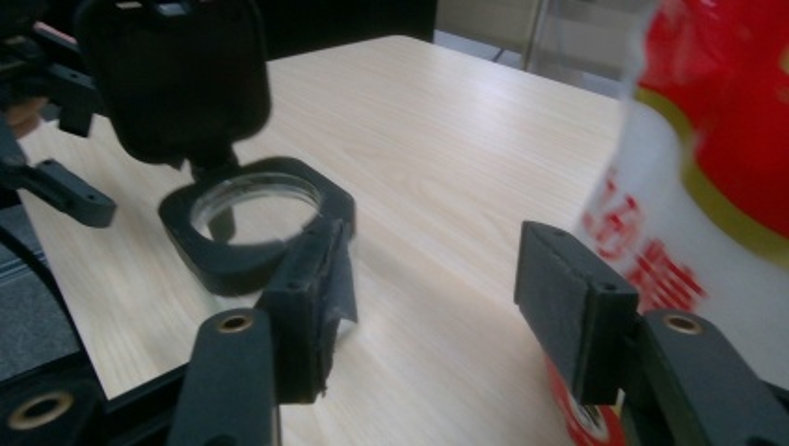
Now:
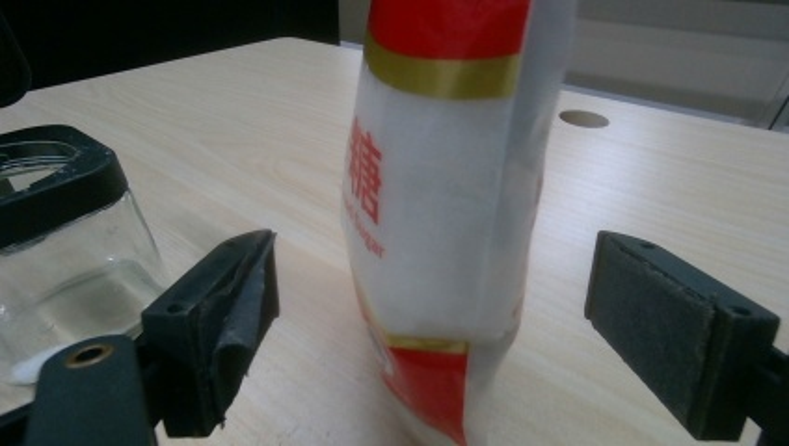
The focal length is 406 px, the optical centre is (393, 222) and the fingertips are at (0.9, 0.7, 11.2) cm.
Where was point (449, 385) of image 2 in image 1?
out of view
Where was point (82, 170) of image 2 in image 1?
[337, 215]
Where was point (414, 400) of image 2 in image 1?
out of view
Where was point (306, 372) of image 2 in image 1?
[489, 410]
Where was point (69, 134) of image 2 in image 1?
[303, 170]
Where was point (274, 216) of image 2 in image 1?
[428, 240]
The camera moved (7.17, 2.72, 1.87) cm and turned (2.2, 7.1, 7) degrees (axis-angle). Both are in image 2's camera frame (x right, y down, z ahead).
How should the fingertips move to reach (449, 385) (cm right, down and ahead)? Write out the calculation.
Same point in image 1: out of view, so can't triangulate
Depth by eye ≈ 12.1 cm
Right of the camera = (x - centre x) · depth / focal length = (449 - 393) · 12.1 / 406 = 1.7 cm
Down from the camera = (y - centre y) · depth / focal length = (385 - 222) · 12.1 / 406 = 4.9 cm
From the fingertips = (right, down, depth) - fingertips = (1.7, 4.9, 12.1) - (0.9, 0.7, 11.2) = (0.8, 4.2, 0.9) cm
Is that point where the fingertips would close? no
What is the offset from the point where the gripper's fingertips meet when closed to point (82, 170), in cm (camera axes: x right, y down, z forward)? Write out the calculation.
Same point in image 1: (337, 215)
Lens distortion: small
Without the rotation = (337, 215) rotated by (-2.2, -7.1, -7) degrees = (285, 241)
Disparity in x = 285 - 82 = 203 px
Pixels from centre = 285 - 393 = -108 px
Depth = (focal length · move right - pixels from centre · move ahead) / disparity = (406 · 7.17 - (-108) · 1.87) / 203 = (2911.02 - (-201.96)) / 203 = 3112.98 / 203 = 15.3 cm
Right of the camera ≈ -11.9 cm
Down from the camera ≈ -2.0 cm
From the fingertips = (right, down, depth) - fingertips = (-11.9, -2.0, 15.3) - (0.9, 0.7, 11.2) = (-12.8, -2.7, 4.1) cm
Is that point where the fingertips would close? no
